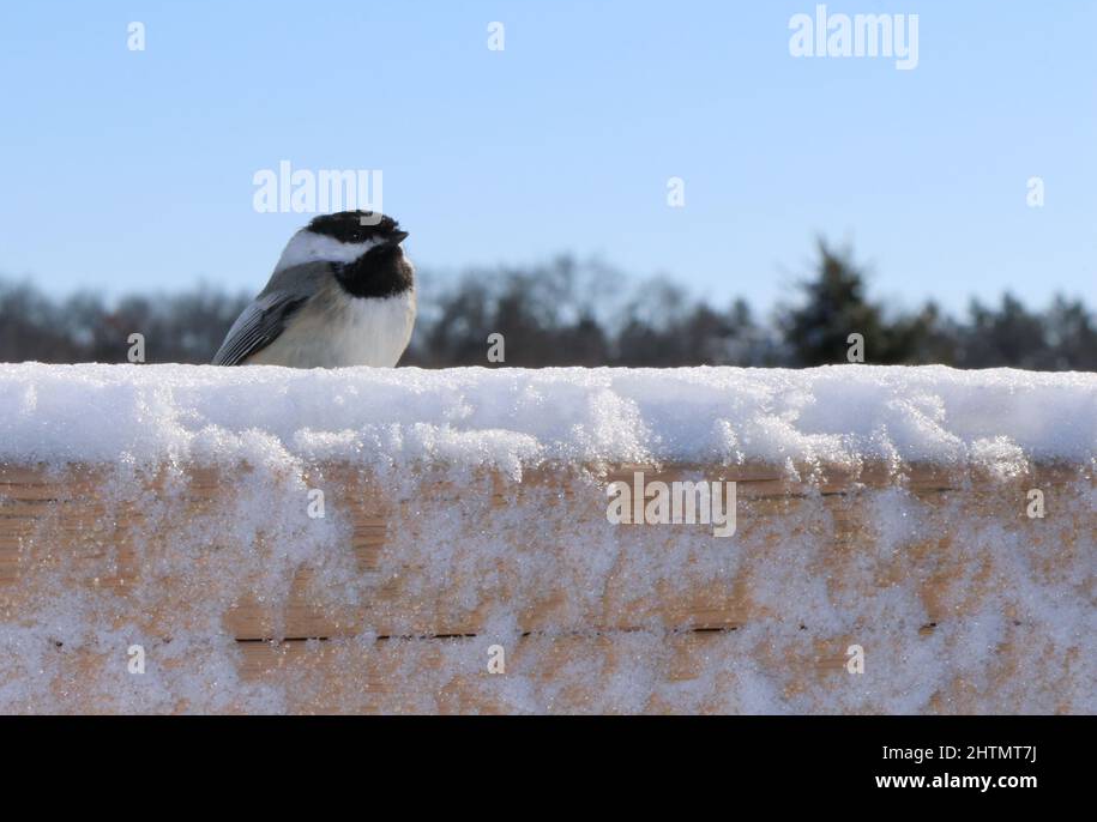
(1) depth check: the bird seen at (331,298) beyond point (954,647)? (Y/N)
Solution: Y
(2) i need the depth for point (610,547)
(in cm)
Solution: about 35.0 cm
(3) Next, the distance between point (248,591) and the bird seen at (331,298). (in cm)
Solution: about 35.0 cm
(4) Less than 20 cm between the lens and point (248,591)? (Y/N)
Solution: N
